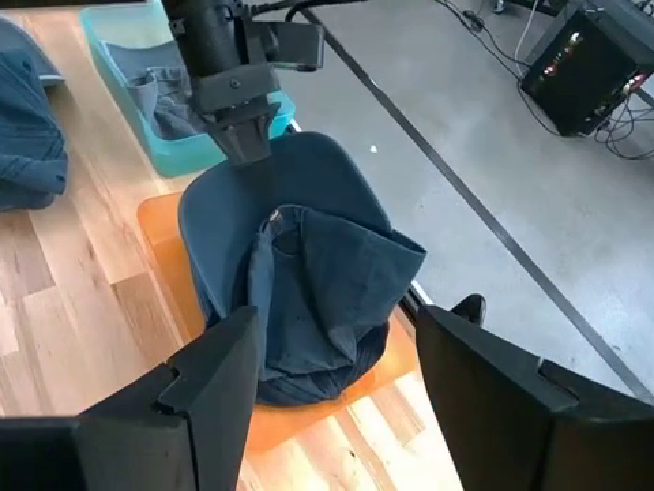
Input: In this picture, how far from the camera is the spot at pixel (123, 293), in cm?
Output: 42.8 cm.
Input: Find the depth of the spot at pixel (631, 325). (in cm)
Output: 188.1 cm.
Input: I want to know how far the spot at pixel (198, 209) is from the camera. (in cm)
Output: 33.9 cm.
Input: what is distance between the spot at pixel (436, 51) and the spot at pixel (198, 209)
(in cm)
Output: 280.0 cm.
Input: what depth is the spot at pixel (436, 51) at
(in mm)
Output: 2761 mm.
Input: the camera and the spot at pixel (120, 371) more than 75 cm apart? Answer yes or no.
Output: No.
